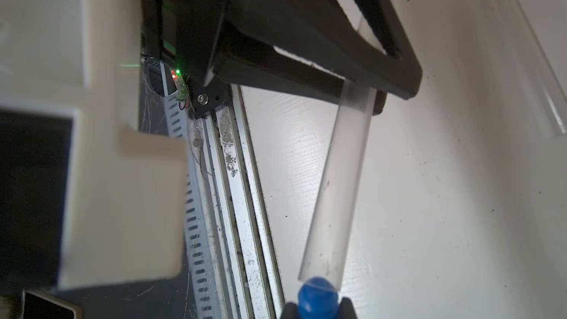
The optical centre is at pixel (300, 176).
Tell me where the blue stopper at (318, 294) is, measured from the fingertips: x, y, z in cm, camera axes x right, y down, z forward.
0.2, -1.2, -0.9
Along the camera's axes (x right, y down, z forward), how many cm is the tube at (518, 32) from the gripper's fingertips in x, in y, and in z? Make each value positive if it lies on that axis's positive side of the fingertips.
17.6, -16.1, 12.1
